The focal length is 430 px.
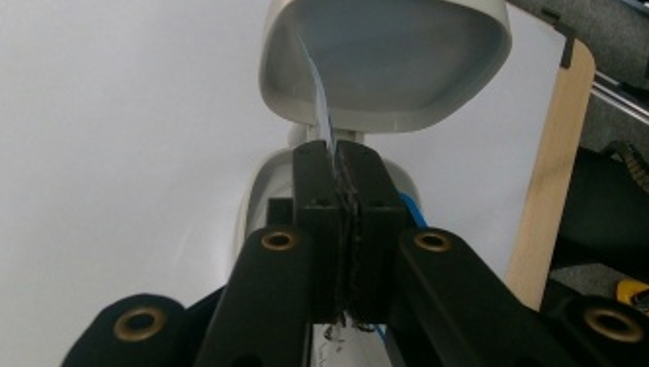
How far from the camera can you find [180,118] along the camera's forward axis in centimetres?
27.0

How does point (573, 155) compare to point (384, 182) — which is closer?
point (384, 182)

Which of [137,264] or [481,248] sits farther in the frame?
[481,248]

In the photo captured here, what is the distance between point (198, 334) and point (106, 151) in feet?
0.735

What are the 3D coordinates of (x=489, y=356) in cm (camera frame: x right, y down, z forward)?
(2.1, 2.2, 5.4)

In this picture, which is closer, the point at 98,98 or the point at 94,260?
the point at 94,260

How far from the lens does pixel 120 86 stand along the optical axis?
267mm

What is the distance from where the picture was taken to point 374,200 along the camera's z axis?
0.091m

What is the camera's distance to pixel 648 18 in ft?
4.472

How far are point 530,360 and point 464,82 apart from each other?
114mm

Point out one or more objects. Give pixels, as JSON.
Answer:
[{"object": "pouch film", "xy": [319, 100]}]

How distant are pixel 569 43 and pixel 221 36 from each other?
0.303 m

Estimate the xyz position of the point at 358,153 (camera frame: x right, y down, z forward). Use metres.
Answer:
(0.010, -0.009, 0.126)

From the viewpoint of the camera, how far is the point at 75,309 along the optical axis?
22.5 cm

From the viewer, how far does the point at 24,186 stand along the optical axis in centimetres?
23.6

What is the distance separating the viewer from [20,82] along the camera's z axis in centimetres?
25.2

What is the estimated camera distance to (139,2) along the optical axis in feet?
0.940

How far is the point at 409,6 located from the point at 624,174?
0.333 metres
